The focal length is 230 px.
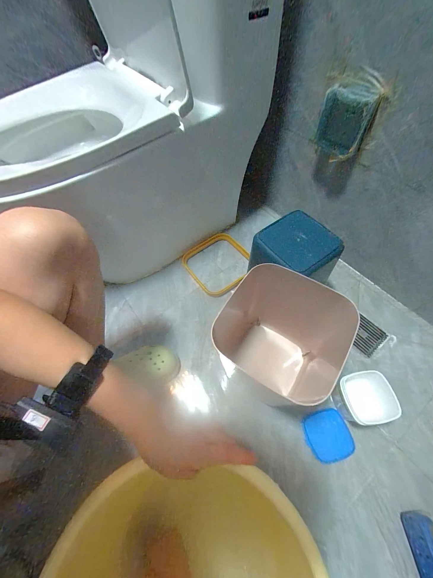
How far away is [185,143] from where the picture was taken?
0.516 meters

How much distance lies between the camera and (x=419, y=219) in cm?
52.3

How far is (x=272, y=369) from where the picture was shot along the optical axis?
61.8cm

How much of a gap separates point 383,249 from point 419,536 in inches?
23.34

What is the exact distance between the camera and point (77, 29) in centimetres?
64.1

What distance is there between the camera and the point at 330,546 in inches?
16.74

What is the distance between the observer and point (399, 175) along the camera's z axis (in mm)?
516

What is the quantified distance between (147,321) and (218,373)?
260 mm

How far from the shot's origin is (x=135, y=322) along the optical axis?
689 mm

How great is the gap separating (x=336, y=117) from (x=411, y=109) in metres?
0.142

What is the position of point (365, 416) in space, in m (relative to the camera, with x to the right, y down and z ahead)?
(0.302, 0.258, 0.467)

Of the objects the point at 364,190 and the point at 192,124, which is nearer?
the point at 192,124

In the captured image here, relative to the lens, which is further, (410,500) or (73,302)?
(410,500)

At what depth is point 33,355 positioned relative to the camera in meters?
0.242

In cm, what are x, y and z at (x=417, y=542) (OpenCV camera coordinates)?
(35.1, 44.1, 40.3)

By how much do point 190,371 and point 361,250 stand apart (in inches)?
23.75

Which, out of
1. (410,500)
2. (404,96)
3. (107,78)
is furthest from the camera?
(107,78)

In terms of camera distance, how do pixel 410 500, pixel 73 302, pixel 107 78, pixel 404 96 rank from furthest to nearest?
pixel 107 78 → pixel 410 500 → pixel 404 96 → pixel 73 302

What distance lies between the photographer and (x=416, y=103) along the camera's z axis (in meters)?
0.416

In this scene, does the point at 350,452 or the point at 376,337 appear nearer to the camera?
the point at 350,452

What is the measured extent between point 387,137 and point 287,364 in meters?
0.556

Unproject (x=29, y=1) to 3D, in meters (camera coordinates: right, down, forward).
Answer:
(-0.509, -0.779, 0.628)

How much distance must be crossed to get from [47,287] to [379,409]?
62.2cm
